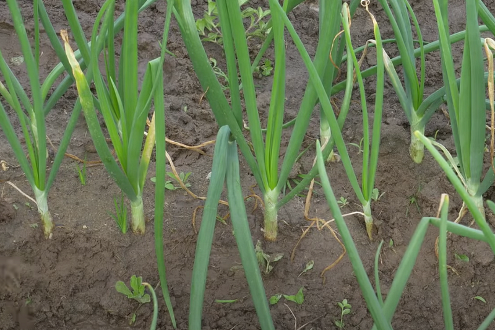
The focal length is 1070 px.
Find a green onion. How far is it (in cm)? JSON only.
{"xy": [376, 132], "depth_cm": 92.3}
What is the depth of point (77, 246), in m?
1.020
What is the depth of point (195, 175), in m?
1.093
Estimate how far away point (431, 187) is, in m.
1.056
